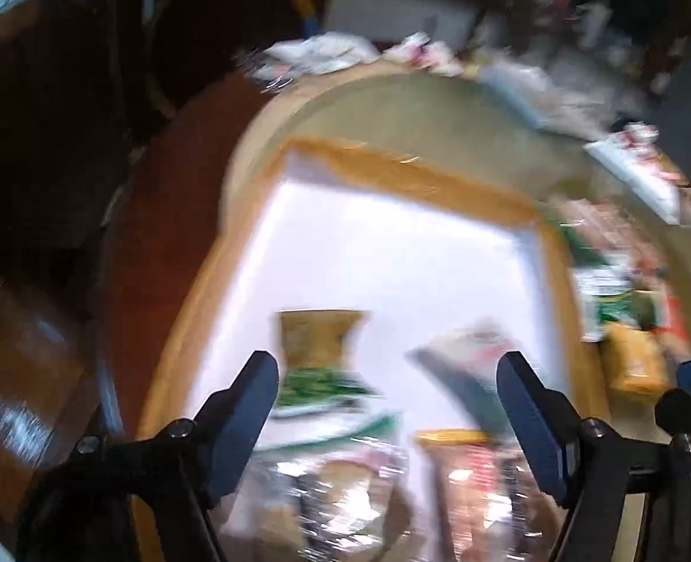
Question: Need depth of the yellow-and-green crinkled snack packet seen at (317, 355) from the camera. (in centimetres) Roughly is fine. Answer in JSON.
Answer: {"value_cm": 18}

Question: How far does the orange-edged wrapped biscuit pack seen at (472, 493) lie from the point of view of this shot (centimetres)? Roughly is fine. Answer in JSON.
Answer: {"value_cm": 15}

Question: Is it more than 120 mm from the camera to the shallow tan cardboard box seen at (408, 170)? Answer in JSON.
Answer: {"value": true}

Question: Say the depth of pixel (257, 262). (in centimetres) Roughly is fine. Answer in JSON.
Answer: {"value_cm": 23}

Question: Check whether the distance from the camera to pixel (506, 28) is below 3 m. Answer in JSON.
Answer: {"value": true}

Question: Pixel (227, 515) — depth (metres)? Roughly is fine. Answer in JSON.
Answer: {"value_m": 0.14}

